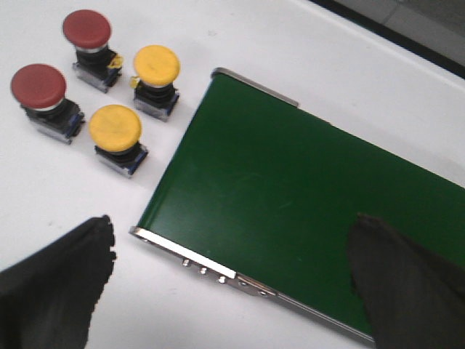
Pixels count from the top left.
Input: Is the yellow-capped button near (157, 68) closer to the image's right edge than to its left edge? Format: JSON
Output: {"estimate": "no"}
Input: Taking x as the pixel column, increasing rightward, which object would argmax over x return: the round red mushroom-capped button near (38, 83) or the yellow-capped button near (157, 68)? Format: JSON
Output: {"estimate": "the yellow-capped button"}
